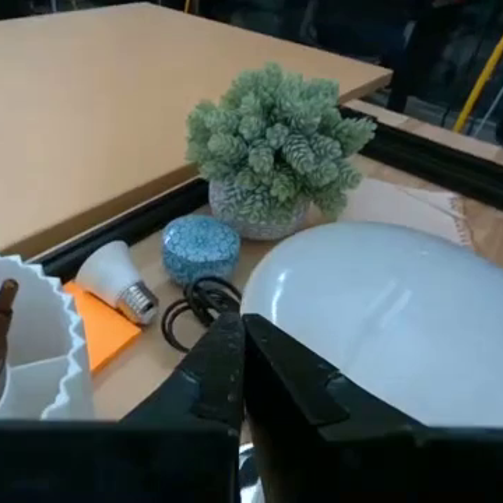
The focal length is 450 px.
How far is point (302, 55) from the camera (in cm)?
93.0
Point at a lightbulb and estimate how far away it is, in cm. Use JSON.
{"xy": [109, 278], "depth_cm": 32.0}
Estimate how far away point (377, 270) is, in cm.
14.8
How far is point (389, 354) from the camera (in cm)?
13.1
